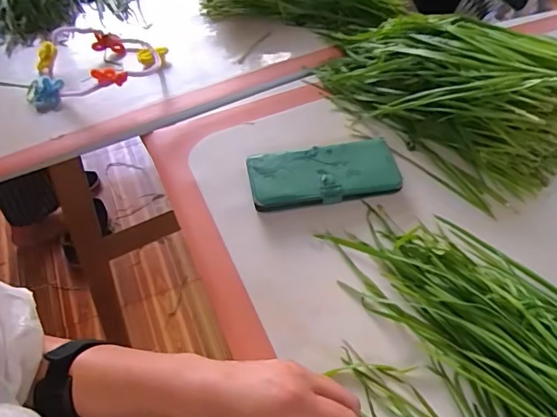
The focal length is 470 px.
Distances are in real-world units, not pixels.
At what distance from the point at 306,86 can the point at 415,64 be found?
15.2cm

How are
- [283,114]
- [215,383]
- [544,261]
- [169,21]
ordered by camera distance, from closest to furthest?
[215,383], [544,261], [283,114], [169,21]

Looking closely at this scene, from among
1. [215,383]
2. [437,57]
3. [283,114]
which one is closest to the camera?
[215,383]

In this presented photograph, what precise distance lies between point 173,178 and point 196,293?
2.463 feet

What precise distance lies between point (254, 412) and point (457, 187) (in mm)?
354

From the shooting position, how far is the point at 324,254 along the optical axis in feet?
1.561

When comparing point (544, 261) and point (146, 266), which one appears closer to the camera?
point (544, 261)

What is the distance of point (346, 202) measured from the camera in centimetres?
51.5

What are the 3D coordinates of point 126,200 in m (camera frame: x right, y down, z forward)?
(-0.456, -0.025, 1.427)

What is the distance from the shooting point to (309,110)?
0.611m

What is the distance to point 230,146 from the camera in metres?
0.569

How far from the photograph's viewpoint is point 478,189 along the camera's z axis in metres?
0.523

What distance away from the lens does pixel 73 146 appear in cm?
56.8

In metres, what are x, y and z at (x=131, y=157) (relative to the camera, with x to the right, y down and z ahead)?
(-0.480, -0.167, 1.549)

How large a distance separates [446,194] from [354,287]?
0.531 feet

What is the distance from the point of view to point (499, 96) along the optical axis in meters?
0.476

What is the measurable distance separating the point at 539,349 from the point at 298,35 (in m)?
0.544

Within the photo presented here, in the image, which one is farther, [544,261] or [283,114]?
[283,114]

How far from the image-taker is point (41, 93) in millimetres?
619

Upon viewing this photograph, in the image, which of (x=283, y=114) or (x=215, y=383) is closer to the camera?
(x=215, y=383)

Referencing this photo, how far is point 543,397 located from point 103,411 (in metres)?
0.321

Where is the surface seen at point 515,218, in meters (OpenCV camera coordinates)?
(0.250, 0.010, 0.501)

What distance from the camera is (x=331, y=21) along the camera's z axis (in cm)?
74.5
